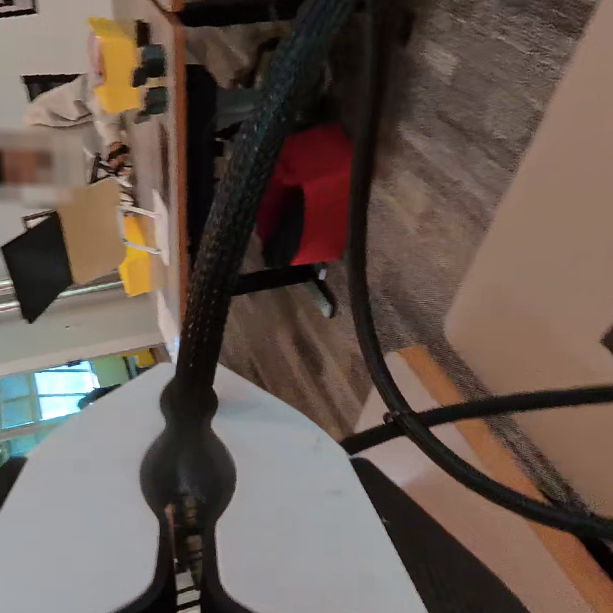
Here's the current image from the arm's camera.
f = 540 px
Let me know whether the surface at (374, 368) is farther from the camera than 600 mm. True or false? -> false
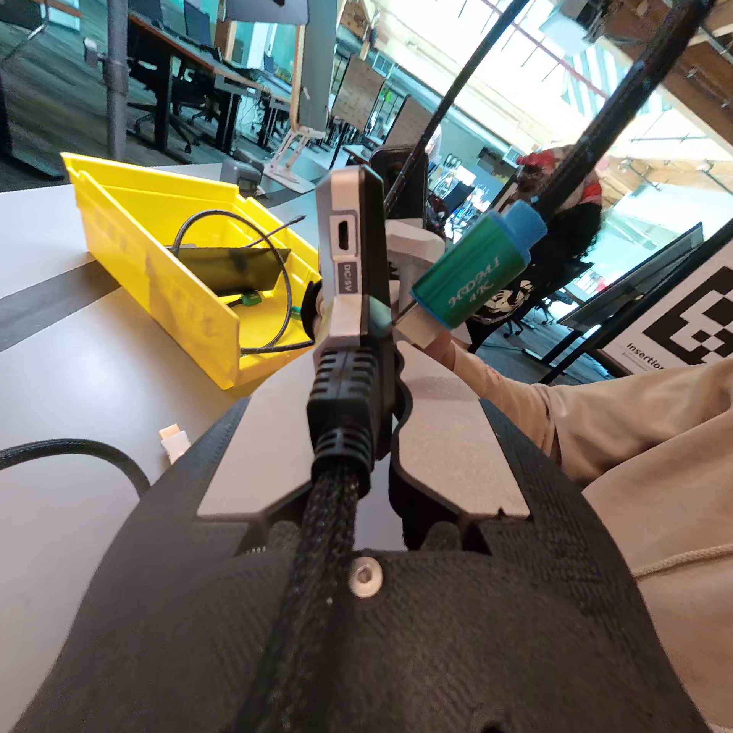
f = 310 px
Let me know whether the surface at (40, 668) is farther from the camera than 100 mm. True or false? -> true
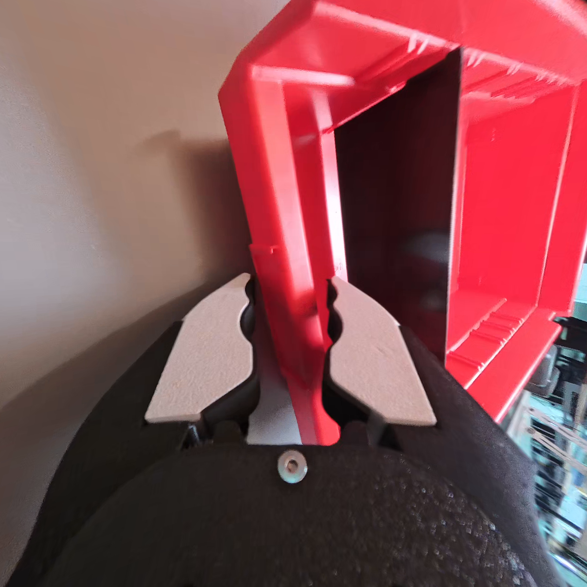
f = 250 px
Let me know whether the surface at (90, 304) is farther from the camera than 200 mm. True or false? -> false
